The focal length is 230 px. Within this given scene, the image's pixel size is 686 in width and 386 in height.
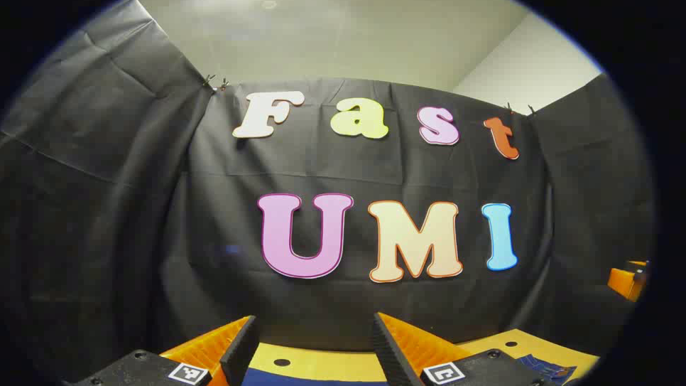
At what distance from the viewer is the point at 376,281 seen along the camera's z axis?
2.186ft

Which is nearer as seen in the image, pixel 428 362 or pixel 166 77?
pixel 428 362

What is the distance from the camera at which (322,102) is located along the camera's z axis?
941mm

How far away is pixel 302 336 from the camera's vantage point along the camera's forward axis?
59.7 cm

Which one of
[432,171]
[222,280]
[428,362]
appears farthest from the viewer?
[432,171]

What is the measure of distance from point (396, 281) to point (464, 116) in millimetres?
942

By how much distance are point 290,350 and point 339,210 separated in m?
0.583

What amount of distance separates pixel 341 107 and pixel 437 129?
1.434 ft

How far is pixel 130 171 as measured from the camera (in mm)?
474

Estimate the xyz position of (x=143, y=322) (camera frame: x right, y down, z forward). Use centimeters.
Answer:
(-64.6, 45.7, 39.9)

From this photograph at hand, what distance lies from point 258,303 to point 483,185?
39.39 inches

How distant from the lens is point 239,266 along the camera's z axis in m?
0.648

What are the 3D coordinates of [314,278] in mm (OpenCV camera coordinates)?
(-86, 300, 657)

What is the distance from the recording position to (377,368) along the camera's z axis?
486 mm

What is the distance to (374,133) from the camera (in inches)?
34.98

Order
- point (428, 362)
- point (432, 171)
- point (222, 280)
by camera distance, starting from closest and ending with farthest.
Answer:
point (428, 362) → point (222, 280) → point (432, 171)

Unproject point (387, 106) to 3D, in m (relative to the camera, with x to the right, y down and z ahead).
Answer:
(0.208, -0.445, 0.956)

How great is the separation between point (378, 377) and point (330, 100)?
1183 millimetres

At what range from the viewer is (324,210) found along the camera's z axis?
734mm

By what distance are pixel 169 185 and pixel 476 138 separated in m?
1.322

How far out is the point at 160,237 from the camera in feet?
2.007

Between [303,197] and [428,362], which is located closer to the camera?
[428,362]

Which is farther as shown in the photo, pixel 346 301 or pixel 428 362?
pixel 346 301
